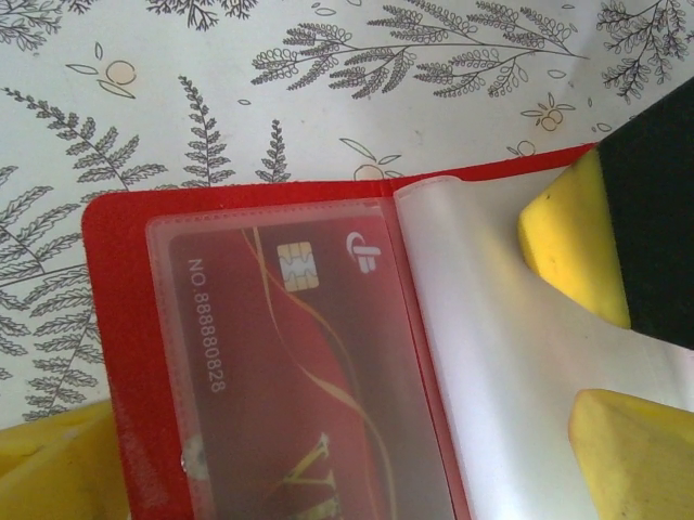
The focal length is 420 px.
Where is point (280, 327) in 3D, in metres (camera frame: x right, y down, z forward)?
(-0.017, 0.016, 0.101)

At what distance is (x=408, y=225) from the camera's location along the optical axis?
116 mm

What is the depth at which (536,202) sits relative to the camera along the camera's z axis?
0.326 ft

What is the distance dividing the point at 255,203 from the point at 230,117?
2.9cm

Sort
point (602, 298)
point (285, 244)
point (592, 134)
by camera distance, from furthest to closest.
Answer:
1. point (592, 134)
2. point (285, 244)
3. point (602, 298)

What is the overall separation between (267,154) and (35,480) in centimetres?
8.6

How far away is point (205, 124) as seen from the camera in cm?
11.6

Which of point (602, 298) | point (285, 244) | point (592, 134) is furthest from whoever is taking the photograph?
point (592, 134)

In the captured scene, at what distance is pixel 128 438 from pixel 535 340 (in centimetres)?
10.0

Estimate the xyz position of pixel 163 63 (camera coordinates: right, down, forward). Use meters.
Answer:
(-0.052, -0.055, 0.117)

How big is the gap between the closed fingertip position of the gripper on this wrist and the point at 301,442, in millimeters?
16

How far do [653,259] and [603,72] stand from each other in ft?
0.33

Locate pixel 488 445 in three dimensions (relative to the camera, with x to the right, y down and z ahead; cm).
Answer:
(3.6, 4.8, 10.8)

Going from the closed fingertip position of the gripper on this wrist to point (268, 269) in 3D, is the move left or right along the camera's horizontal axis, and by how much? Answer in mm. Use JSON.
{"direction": "left", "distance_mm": 22}

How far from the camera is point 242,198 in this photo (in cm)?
10.6

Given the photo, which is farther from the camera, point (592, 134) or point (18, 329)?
point (592, 134)

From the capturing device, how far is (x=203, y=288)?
98 mm

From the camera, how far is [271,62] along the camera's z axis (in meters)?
0.12

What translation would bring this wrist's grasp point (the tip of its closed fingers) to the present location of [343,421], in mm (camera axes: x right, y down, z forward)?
(-4, 5, 9)

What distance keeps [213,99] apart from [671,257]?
113 mm

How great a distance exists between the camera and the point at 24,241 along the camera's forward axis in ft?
0.34

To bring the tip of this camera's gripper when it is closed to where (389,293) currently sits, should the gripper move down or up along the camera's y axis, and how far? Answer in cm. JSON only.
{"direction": "up", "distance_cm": 2.6}

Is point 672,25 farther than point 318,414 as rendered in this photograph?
Yes

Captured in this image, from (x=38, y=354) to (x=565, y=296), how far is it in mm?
138

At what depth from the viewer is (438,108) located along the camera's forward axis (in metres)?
0.13

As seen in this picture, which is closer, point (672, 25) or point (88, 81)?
point (88, 81)

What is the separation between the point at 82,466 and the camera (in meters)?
0.07
